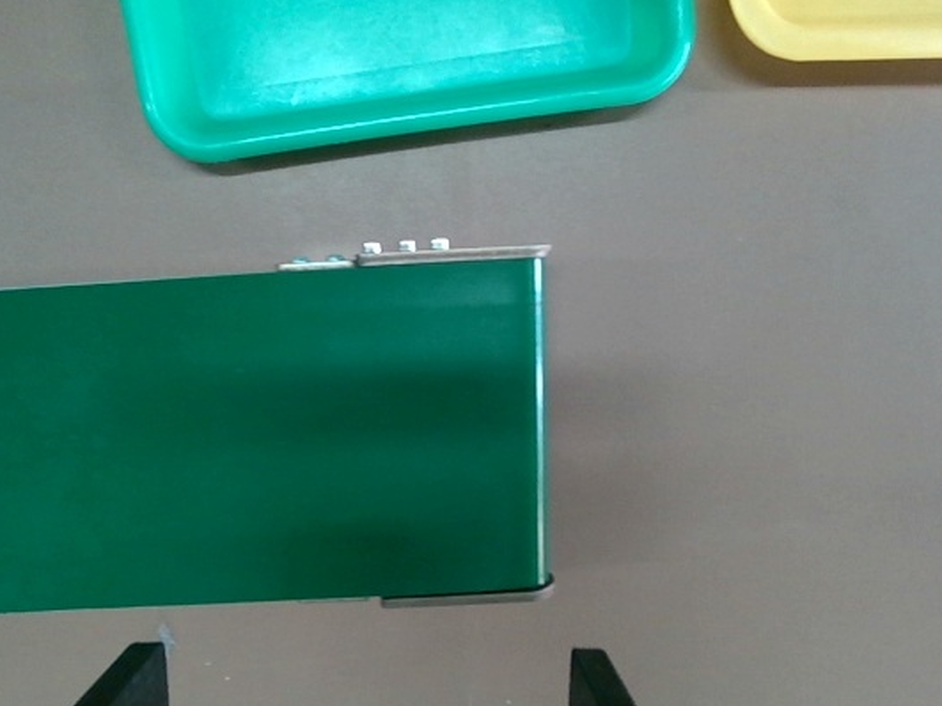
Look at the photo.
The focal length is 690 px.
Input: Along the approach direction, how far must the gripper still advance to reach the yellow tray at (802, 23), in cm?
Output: approx. 17.8 centimeters
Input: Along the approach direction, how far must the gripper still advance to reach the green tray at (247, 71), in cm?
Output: approx. 19.1 centimeters
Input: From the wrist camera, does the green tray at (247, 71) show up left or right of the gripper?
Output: left
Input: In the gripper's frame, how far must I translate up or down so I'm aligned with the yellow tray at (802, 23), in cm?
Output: 22.3 centimeters up
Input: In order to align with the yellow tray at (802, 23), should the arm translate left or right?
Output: right
